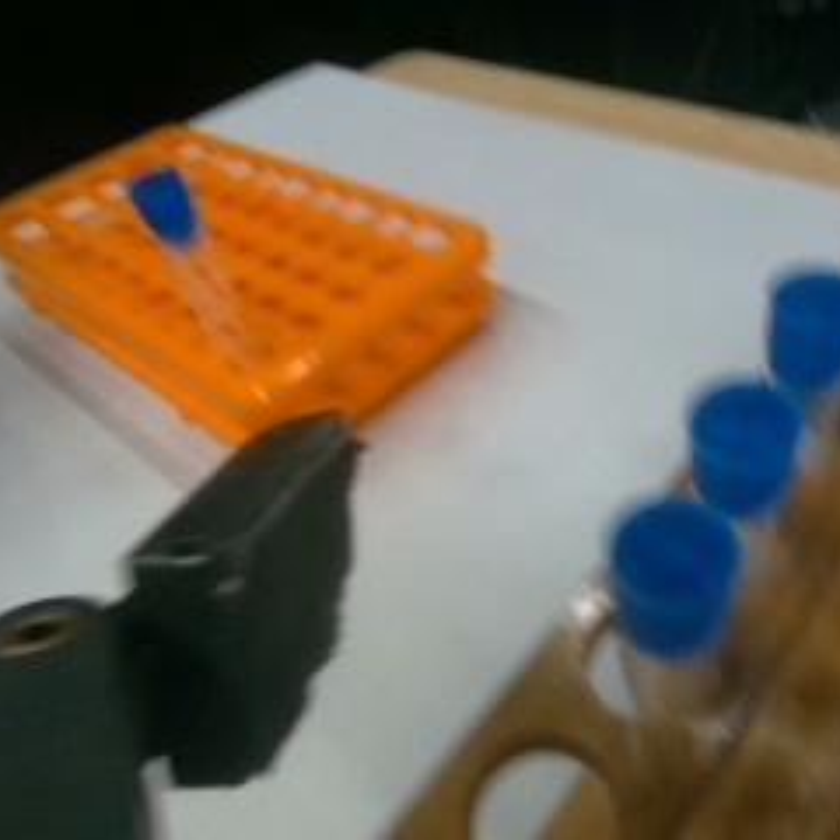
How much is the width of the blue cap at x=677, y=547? approx. 1.5 cm
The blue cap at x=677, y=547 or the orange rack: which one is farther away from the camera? the orange rack
